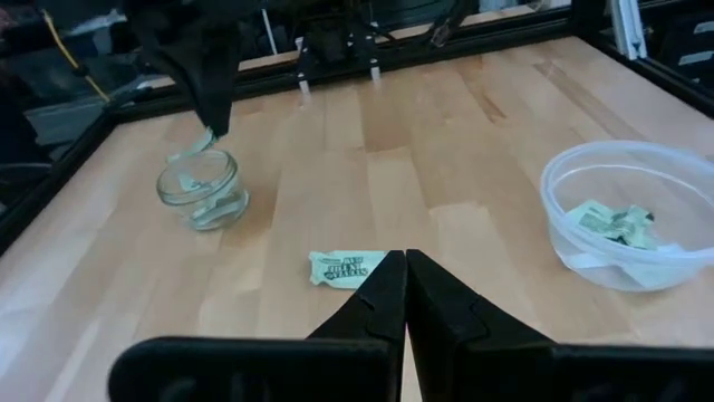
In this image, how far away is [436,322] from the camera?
2.75 inches

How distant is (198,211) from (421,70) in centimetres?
36.3

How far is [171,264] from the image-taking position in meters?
0.313

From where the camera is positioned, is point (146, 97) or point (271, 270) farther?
point (146, 97)

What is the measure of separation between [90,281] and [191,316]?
121 millimetres

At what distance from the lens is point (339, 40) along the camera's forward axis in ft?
1.709

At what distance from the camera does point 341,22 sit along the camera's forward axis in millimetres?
511

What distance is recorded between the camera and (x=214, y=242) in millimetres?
324

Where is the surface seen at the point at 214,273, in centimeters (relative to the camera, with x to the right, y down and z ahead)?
(-12.0, 5.6, 29.7)

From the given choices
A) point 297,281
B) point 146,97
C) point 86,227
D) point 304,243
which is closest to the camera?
point 297,281

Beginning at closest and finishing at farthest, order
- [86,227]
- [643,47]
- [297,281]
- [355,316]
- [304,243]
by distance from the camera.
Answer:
[355,316] < [297,281] < [304,243] < [86,227] < [643,47]

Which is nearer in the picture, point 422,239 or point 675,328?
point 675,328

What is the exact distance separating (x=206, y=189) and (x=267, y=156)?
4.56 inches

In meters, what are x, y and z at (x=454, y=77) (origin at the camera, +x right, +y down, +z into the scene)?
(0.127, -0.172, 0.485)

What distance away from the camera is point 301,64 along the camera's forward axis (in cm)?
55.3

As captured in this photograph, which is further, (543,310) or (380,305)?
(543,310)

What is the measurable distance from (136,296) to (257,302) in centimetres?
10.8

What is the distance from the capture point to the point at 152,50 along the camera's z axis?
0.866 ft

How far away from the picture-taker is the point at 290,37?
805mm

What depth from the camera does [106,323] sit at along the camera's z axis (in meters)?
0.276

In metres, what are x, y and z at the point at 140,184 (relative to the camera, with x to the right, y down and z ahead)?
(-0.258, -0.024, 0.419)

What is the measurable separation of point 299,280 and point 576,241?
189mm

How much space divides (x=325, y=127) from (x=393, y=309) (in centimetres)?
39.6
